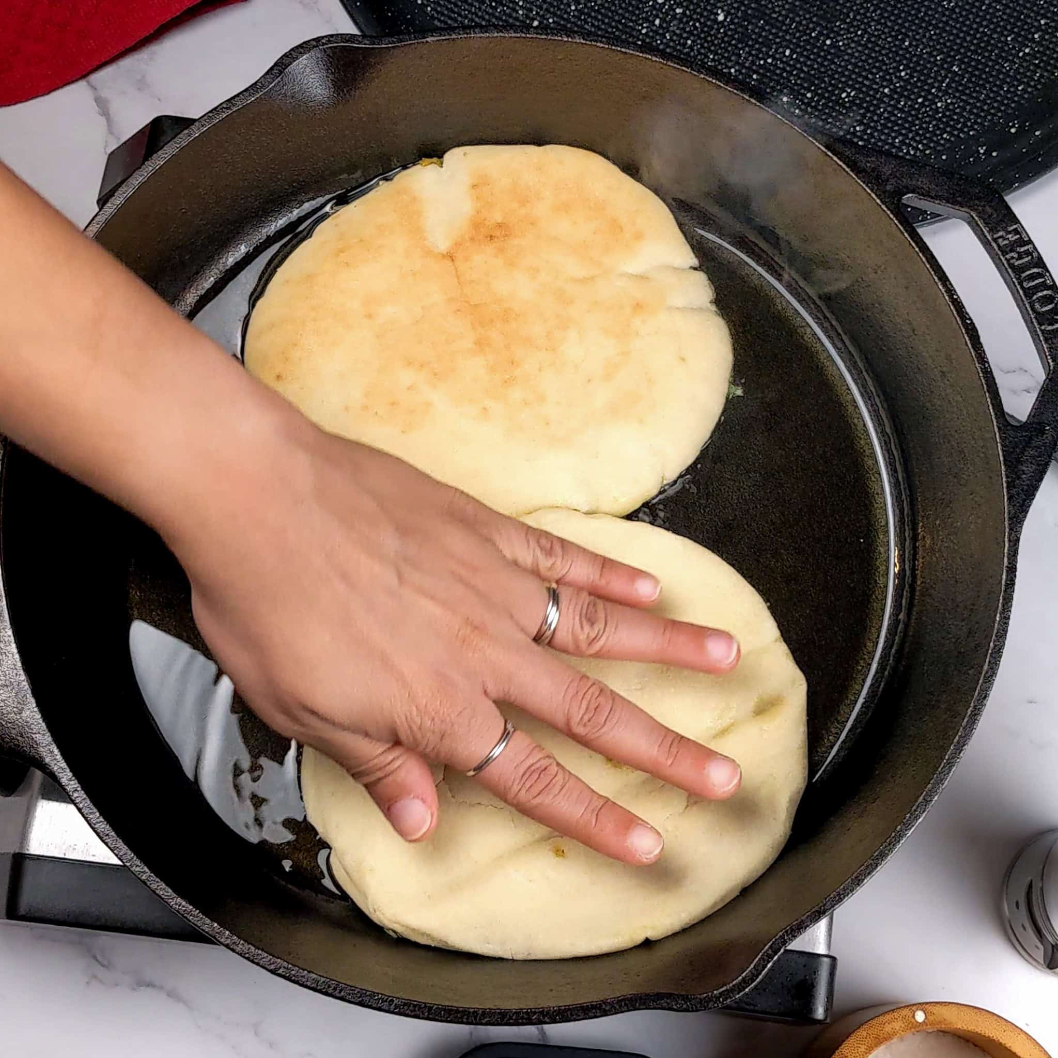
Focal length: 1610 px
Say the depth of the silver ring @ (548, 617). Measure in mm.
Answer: 461 millimetres
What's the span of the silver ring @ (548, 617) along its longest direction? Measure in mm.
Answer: 18 millimetres
